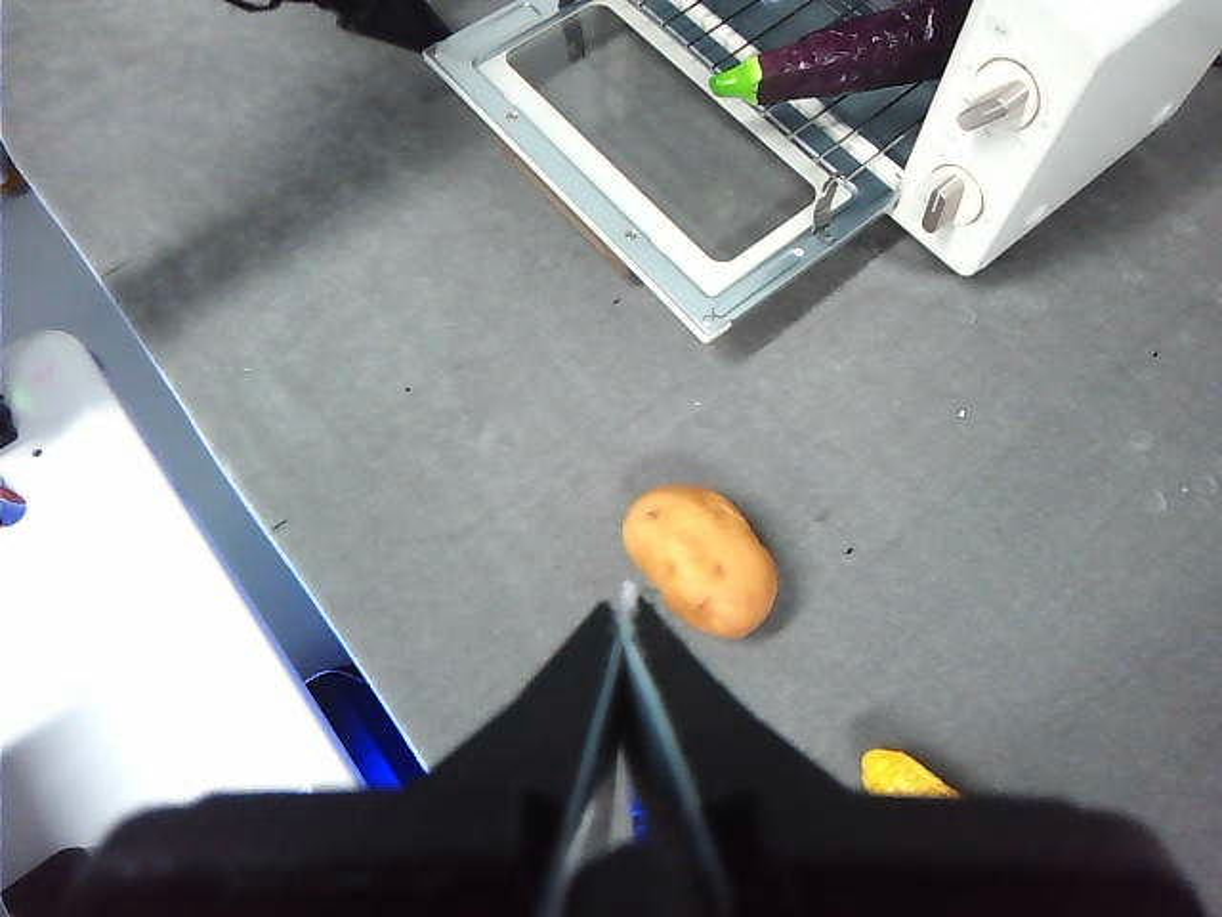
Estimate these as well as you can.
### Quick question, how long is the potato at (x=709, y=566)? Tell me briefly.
Roughly 89 mm.

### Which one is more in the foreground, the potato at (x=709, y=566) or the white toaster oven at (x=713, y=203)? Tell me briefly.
The potato is in front.

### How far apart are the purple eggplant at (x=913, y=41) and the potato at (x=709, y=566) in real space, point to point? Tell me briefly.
Around 315 mm.

